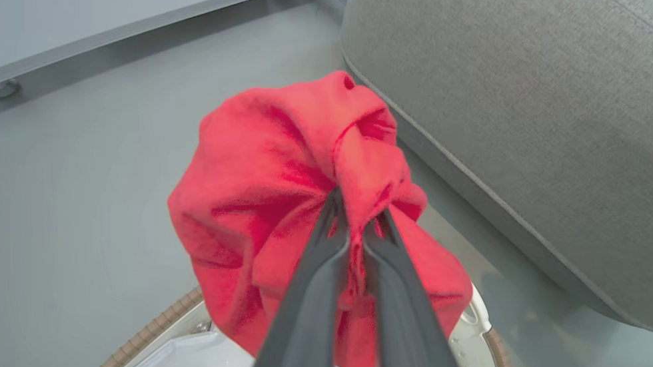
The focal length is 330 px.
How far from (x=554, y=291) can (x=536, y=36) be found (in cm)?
37.3

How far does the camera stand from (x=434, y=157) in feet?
1.402

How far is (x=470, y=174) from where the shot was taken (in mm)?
383

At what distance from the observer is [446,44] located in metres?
0.316

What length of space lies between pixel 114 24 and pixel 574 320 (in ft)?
2.550

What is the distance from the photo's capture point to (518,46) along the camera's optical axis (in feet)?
0.884

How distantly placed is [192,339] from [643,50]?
0.418 meters

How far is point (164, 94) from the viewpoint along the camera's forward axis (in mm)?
516

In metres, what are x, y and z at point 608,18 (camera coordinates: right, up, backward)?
(0.219, 0.129, -0.228)

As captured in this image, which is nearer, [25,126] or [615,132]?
[615,132]

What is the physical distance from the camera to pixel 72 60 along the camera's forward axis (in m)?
0.525

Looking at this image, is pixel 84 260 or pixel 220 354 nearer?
pixel 220 354

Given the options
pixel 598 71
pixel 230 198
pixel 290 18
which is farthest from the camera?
pixel 290 18

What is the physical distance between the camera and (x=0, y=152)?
434 mm

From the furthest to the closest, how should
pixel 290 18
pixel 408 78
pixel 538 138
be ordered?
pixel 290 18 → pixel 408 78 → pixel 538 138

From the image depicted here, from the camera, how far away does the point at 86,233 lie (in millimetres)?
401

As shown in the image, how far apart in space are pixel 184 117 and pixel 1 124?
244 millimetres

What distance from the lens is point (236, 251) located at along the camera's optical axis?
0.423 feet

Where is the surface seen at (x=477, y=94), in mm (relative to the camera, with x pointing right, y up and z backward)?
(153, 90, -317)

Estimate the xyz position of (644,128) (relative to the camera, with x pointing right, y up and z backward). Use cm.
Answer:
(25.2, 4.4, -23.2)

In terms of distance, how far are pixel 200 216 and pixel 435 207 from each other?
0.416m

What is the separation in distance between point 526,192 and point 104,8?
58.0cm

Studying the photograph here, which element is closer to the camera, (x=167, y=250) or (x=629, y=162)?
(x=629, y=162)
